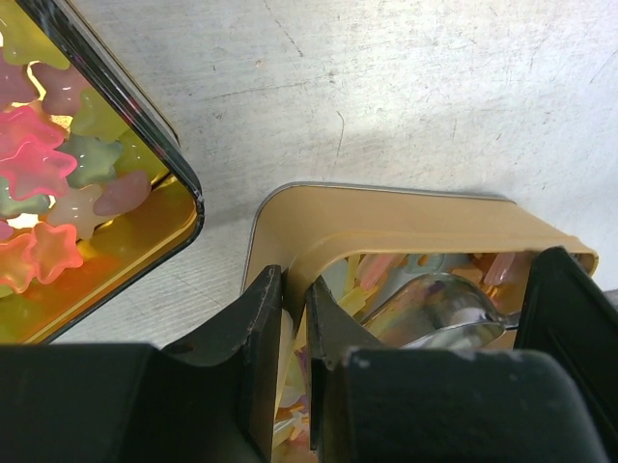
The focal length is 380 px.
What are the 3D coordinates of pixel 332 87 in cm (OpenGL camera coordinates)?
(1.1, 6.2, -15.9)

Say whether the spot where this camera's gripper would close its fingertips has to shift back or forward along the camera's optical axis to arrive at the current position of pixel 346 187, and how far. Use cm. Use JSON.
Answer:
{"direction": "forward", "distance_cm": 3.8}

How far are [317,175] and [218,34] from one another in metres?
0.072

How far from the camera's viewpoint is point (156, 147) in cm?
9.1

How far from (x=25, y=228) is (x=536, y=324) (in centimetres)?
20.0

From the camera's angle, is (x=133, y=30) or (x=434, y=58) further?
(x=434, y=58)

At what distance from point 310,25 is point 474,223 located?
0.393 feet

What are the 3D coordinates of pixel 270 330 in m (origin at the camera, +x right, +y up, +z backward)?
(-0.010, -0.027, -0.109)

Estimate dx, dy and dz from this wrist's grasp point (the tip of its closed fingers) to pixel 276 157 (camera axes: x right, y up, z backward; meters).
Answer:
(-0.008, 0.051, -0.015)

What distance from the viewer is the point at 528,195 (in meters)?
0.254

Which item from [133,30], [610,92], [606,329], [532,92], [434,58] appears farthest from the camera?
[610,92]

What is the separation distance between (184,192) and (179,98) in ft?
0.123

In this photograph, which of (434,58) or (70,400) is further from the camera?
(434,58)

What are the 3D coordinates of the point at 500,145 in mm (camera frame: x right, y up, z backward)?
(112, 53, -218)

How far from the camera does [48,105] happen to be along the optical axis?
11.2cm

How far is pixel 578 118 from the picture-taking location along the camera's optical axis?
0.772 feet

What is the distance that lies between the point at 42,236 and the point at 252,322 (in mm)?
88

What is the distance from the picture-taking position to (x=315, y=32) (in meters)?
0.145

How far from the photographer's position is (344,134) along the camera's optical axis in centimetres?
17.2

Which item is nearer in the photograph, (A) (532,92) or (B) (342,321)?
(B) (342,321)

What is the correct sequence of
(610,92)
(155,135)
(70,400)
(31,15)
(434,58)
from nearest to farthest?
1. (70,400)
2. (31,15)
3. (155,135)
4. (434,58)
5. (610,92)

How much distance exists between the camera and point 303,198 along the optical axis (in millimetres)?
166

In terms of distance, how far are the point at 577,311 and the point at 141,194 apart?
0.174 m

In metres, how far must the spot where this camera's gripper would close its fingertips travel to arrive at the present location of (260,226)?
0.035

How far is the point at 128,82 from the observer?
123 millimetres

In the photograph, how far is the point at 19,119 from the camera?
110 millimetres

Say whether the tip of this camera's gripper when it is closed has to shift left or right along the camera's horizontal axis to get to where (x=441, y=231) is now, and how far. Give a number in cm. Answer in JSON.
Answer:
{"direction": "right", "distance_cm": 6.6}
